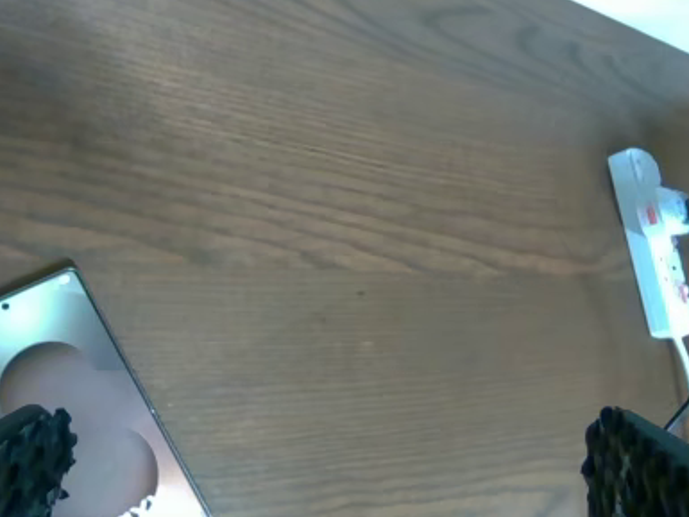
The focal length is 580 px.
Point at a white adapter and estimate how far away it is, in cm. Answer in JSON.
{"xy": [654, 208], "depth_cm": 59.5}
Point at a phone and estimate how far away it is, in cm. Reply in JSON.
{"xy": [22, 349], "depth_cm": 28.8}
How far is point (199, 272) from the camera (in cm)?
35.9
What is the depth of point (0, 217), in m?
0.307
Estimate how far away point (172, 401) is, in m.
0.329
